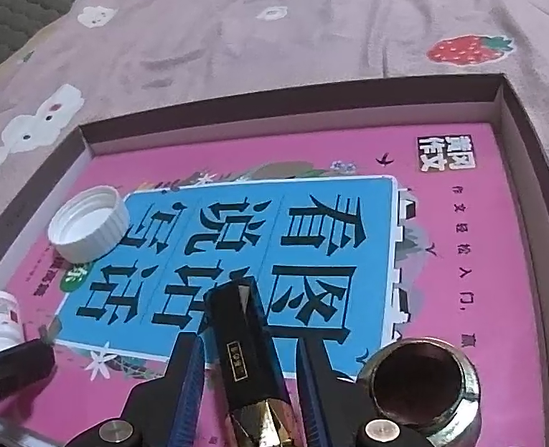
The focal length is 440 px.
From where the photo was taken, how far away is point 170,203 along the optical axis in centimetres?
25.9

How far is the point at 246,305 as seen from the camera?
0.532 feet

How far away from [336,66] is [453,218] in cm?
19.4

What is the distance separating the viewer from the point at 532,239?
0.166 metres

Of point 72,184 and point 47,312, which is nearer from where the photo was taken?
point 47,312

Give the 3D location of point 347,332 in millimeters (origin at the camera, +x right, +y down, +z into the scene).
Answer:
(28, 42, 166)

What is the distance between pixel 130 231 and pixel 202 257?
0.058 meters

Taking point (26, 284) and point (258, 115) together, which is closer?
point (26, 284)

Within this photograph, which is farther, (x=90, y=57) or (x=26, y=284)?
(x=90, y=57)

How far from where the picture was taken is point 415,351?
0.382ft

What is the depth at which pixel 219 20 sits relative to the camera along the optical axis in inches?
19.25

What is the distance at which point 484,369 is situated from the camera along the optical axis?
0.454 feet

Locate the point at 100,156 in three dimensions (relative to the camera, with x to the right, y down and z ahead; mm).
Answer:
(-135, -53, 326)

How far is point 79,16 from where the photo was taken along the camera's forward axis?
65.7 centimetres

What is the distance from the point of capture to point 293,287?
19.0 cm

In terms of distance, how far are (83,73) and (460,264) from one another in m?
0.486

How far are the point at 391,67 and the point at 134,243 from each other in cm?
22.9
